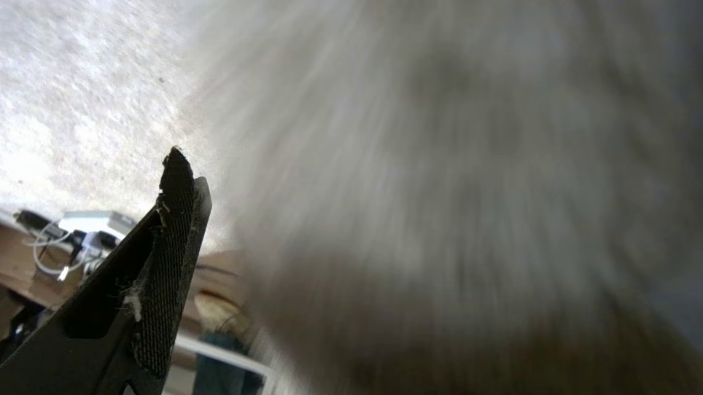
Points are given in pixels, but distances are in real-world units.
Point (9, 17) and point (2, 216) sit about 82 centimetres from each other.
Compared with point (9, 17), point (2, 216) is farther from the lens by 64 centimetres.
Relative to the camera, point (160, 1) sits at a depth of 30 centimetres.
